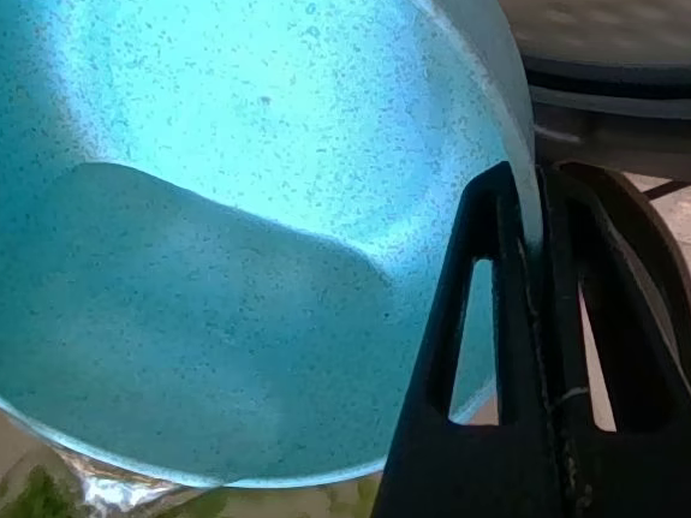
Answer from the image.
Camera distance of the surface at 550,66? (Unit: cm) 23.5 cm
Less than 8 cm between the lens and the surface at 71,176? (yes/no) no
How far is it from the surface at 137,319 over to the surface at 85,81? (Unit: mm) 52 mm
